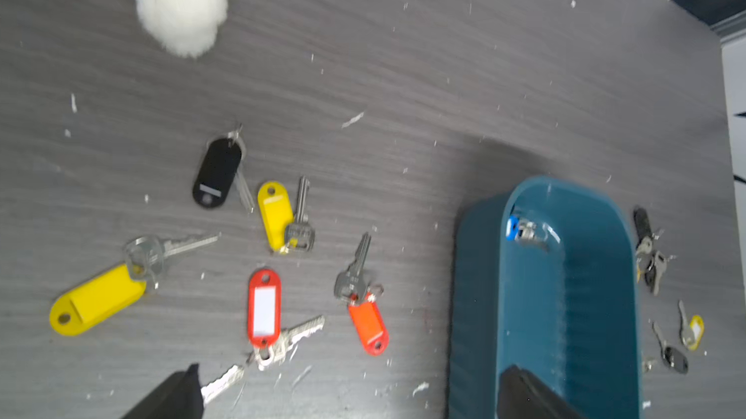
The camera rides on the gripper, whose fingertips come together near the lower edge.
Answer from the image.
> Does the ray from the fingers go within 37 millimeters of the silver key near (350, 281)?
nope
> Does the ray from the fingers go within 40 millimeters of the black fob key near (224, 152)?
nope
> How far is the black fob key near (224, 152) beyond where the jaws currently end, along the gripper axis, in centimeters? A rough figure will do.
Close to 16 centimeters.
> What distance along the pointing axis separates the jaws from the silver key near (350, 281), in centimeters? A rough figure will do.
Estimated 14 centimeters.
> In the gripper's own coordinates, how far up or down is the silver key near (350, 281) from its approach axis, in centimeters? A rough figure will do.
It's 8 centimeters down in the gripper's frame.
